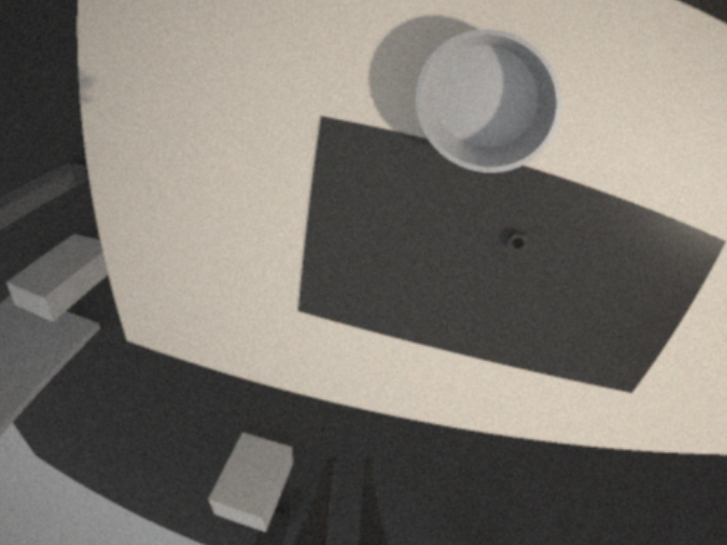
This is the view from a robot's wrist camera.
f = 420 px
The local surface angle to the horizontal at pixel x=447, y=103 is 0 deg.
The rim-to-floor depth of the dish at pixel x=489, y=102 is 45 mm.
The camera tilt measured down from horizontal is 57 deg.
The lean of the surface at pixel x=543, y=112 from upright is 11 deg.
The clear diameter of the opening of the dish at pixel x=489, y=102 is 111 mm.
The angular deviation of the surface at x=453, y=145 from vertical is 11 deg.
